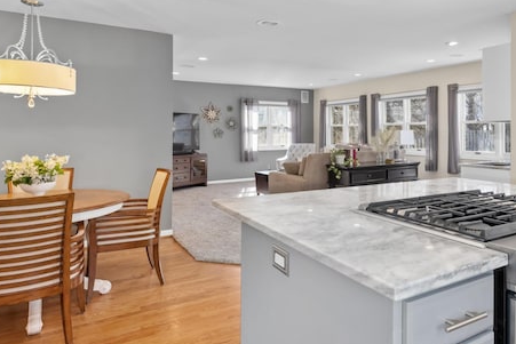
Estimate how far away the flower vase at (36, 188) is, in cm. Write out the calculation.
Edges: (17, 187), (56, 183)
True size ≈ 27.7 cm
Size in pixels = √((56 - 17)² + (187 - 183)²) = 39 px
Focal length ≈ 380 px
Depth = focal length × true size / size in pixels = 380 × 27.7 / 39 = 269.9 cm
